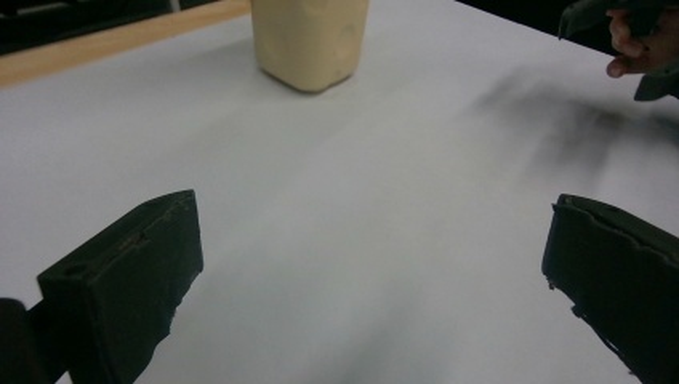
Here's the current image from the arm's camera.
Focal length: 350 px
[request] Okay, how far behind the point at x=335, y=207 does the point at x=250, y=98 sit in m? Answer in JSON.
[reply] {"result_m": 0.075}
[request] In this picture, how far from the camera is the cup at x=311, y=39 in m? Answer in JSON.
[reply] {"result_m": 0.280}
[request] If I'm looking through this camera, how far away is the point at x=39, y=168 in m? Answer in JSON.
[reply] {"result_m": 0.228}
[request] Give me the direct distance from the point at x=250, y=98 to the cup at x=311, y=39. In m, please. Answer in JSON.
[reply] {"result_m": 0.076}
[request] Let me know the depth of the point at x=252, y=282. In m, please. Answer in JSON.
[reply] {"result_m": 0.192}
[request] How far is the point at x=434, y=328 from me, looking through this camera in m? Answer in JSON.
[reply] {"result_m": 0.186}
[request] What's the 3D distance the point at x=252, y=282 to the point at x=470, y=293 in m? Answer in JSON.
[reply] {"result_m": 0.126}
